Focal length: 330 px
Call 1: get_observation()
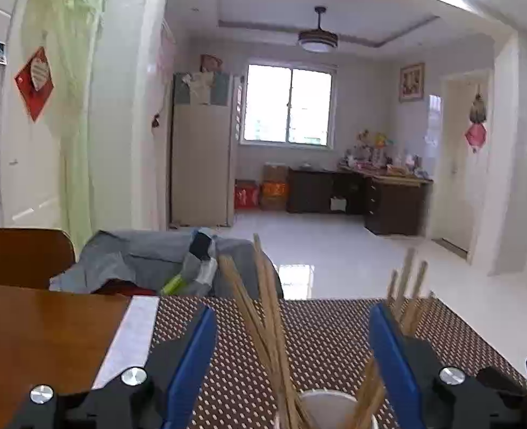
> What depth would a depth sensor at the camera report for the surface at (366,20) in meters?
From the lens, the surface at (366,20) is about 3.44 m away.
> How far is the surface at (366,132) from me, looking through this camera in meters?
The distance from the camera to the surface at (366,132) is 4.92 m.
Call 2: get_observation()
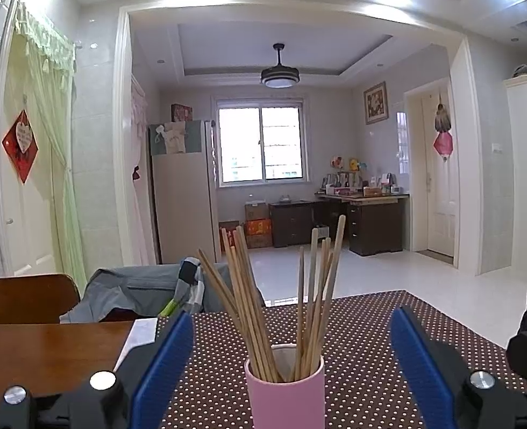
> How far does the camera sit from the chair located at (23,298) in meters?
Relative to the camera, the chair located at (23,298) sits at a depth of 0.78 m.
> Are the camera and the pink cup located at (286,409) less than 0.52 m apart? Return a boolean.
True
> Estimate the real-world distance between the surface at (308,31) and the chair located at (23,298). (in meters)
The surface at (308,31) and the chair located at (23,298) sit about 3.66 m from each other.
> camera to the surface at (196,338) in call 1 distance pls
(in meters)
Along the camera's viewing axis, the surface at (196,338) in call 1 is 0.10 m out.
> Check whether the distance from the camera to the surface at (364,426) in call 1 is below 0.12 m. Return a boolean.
False
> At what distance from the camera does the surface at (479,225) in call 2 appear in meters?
The scene depth at the surface at (479,225) in call 2 is 2.67 m.
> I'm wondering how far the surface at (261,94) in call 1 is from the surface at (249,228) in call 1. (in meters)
In the real scene, the surface at (249,228) in call 1 and the surface at (261,94) in call 1 are separated by 2.16 m, point to point.
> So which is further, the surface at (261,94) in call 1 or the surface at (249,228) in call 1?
Of the two, the surface at (261,94) in call 1 and the surface at (249,228) in call 1, the farther is the surface at (261,94) in call 1.
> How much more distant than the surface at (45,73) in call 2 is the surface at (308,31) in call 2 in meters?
The surface at (308,31) in call 2 is farther from the camera than the surface at (45,73) in call 2 by 1.81 m.
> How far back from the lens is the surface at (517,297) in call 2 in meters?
From where the picture was taken, the surface at (517,297) in call 2 is about 2.01 m away.
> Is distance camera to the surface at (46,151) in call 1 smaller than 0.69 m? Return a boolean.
False
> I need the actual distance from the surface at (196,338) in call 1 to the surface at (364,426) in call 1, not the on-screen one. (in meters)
Between the surface at (196,338) in call 1 and the surface at (364,426) in call 1, the distance is 0.19 m.
